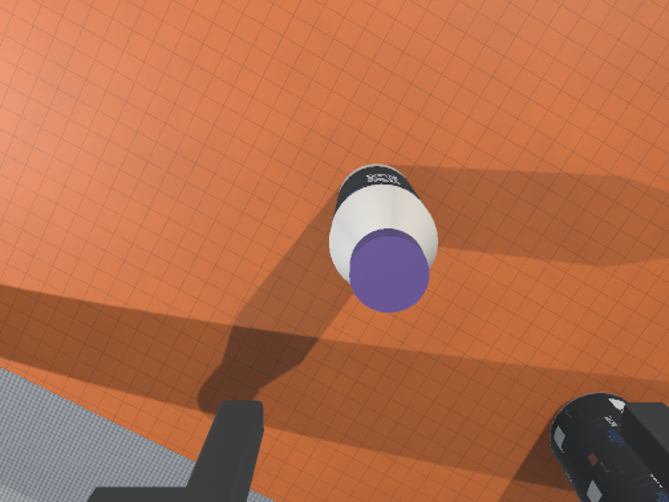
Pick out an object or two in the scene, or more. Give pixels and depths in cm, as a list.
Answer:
- can (616, 478): 31.1 cm
- bottle (386, 251): 20.1 cm

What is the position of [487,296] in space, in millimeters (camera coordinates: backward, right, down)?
(-373, 105, 31)

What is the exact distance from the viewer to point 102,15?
336 millimetres

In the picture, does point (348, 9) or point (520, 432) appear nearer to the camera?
point (348, 9)

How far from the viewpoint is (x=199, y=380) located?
15.67 inches

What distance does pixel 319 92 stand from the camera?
342mm

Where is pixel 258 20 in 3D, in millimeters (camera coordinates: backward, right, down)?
(-333, -47, -143)

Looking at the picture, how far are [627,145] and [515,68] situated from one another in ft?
0.290

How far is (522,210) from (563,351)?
106mm

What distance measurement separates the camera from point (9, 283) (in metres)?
0.385

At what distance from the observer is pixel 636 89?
334 millimetres

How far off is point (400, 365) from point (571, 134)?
0.635ft

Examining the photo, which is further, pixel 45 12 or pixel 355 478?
pixel 355 478

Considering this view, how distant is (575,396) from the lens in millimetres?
389

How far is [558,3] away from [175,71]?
0.240m

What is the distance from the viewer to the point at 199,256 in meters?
0.374

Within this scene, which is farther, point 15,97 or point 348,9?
point 15,97

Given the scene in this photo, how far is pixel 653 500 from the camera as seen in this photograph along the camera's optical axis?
0.286 metres
